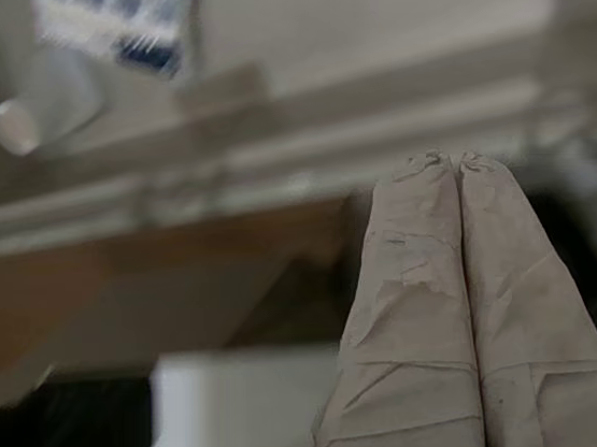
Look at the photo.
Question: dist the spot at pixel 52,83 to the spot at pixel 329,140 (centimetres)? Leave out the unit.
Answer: 41.5

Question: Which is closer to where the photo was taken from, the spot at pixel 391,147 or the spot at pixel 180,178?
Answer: spot at pixel 391,147

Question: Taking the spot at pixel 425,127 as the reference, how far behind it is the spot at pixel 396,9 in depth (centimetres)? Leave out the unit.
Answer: 8.7

